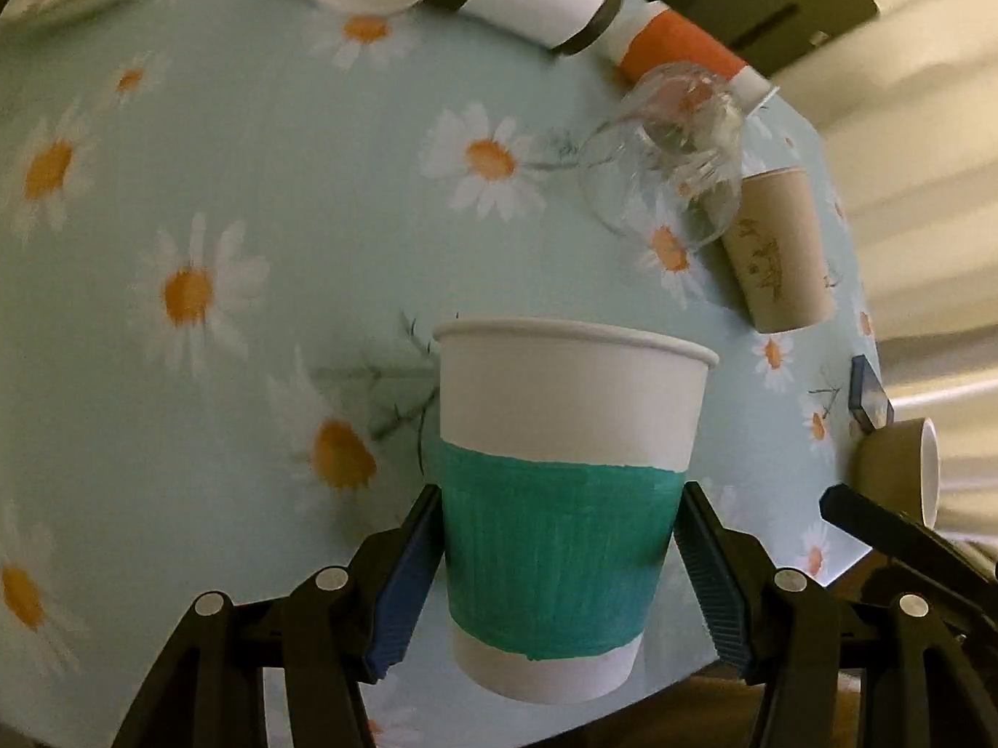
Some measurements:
(1) Would moving the gripper leftward in the image take it from the tan cup at (774, 249) toward the white cup at (568, 427)?
Solution: yes
(2) Rebuilding this photo as paper cutout layers, should the beige cup at (895, 472) be placed behind the white cup at (568, 427)?
Solution: yes
(3) If you removed whichever of the tan cup at (774, 249) or the white cup at (568, 427) is further left in the image, which would remain?
Solution: the tan cup
